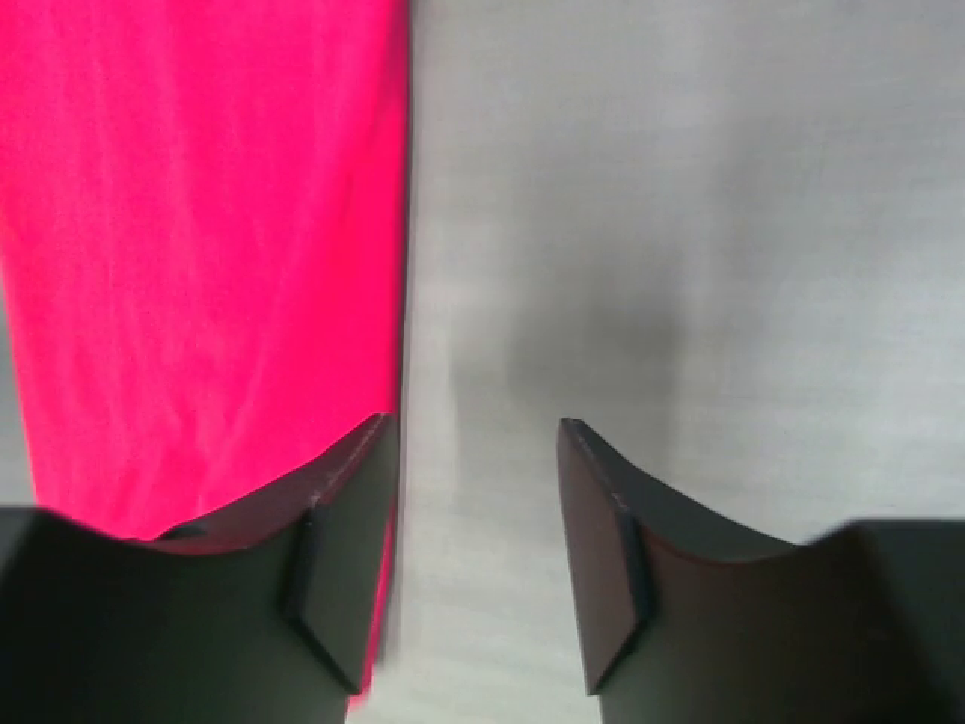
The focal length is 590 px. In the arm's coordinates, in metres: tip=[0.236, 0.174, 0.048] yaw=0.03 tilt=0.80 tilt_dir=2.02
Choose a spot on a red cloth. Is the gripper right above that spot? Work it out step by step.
Red cloth: at (202, 154)
Going straight down, the gripper lands at: (517, 404)
Gap right in the image ≈ -0.110 m
Gap up in the image ≈ 0.077 m
Image right, in the arm's axes = (cos(yaw), sin(yaw)) = (cos(0.03), sin(0.03)) = (1.000, 0.030)
Image up, in the arm's axes = (-sin(yaw), cos(yaw)) = (-0.030, 1.000)
Move = gap right · image right + gap up · image up = -0.110 · (1.000, 0.030) + 0.077 · (-0.030, 1.000) = (-0.112, 0.074) m
Target = tip + move = (0.236, 0.174) + (-0.112, 0.074) = (0.124, 0.248) m
Length of the move = √((-0.112)² + 0.074²) = 0.134 m
Lined up (within 0.02 m)? 0.134 ≥ 0.02, so no
